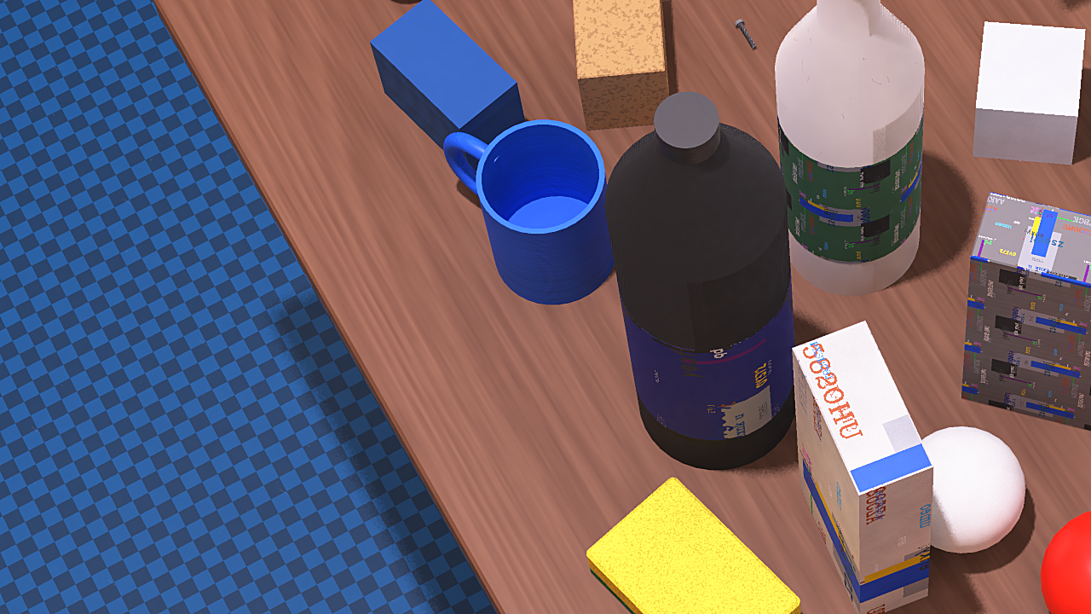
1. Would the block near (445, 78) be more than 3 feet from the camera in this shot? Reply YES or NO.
YES
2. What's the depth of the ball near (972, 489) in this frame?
about 5.1 feet
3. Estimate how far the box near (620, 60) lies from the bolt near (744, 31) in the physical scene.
about 0.3 feet
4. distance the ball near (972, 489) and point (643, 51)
about 1.1 feet
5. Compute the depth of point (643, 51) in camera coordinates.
about 5.5 feet
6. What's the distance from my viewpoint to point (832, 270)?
about 5.4 feet
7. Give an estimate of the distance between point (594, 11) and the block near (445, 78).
about 0.3 feet
